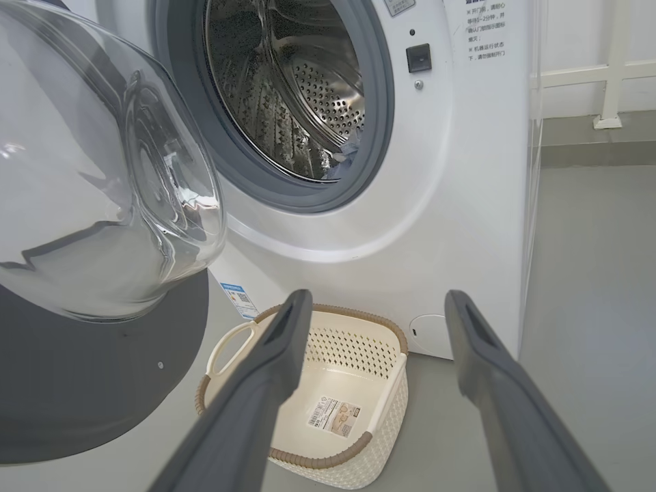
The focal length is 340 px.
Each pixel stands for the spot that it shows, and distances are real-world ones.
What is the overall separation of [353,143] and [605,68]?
79.2 centimetres

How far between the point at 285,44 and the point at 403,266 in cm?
50.2

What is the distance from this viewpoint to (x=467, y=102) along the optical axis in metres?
0.279

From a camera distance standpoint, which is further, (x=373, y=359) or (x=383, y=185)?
(x=373, y=359)

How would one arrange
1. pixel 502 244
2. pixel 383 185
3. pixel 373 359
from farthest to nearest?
pixel 373 359, pixel 383 185, pixel 502 244

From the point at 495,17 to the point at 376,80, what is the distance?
0.118 metres

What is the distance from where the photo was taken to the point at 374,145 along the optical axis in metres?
0.367

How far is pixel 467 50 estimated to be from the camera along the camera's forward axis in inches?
10.07

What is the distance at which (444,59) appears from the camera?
11.03 inches

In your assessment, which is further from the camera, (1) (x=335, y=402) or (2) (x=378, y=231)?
(1) (x=335, y=402)

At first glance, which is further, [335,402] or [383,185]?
[335,402]

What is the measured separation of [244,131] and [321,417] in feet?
1.531

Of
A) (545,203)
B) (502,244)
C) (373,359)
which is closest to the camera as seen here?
(502,244)

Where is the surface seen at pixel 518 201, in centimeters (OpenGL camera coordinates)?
(18.6, 4.3, -30.8)

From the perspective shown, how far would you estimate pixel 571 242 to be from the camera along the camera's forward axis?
66.7 cm

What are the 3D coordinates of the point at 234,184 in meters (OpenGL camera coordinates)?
(-0.140, 0.091, -0.524)

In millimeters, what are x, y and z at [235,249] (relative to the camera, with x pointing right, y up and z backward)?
(-160, -6, -608)

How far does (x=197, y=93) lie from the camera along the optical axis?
47.9 centimetres

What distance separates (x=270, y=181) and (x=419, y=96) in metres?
0.273

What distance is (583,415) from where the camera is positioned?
0.403 meters

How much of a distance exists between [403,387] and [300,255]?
0.244 metres

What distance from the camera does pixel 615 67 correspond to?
789 millimetres

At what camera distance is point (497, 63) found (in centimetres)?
25.1
